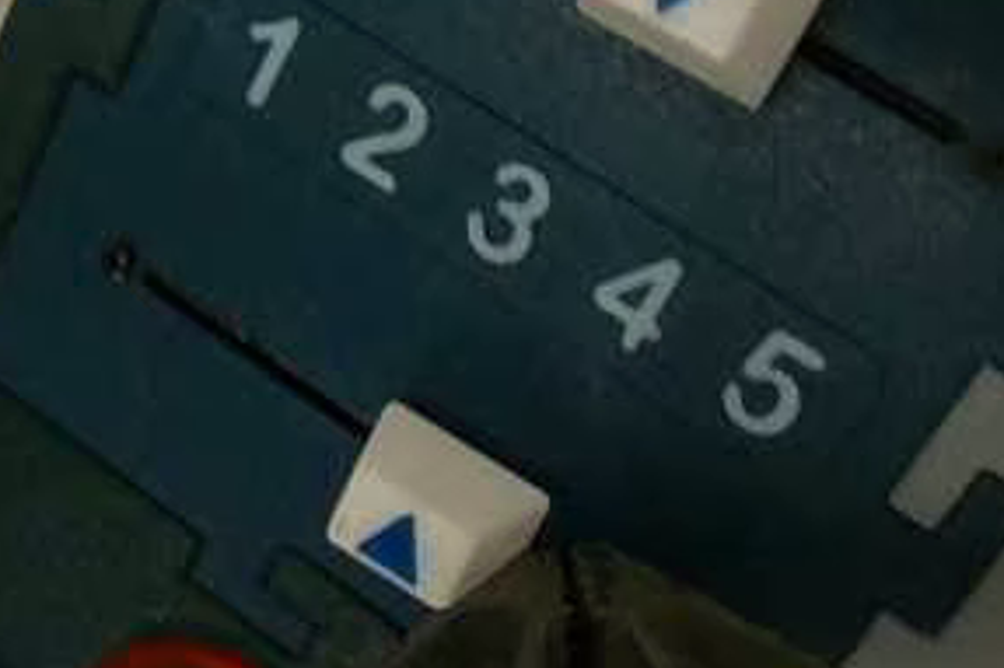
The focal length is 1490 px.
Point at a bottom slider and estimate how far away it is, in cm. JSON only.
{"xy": [435, 512], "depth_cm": 13.7}
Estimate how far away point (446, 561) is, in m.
0.137
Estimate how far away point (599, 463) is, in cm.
14.5
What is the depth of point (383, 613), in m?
0.156
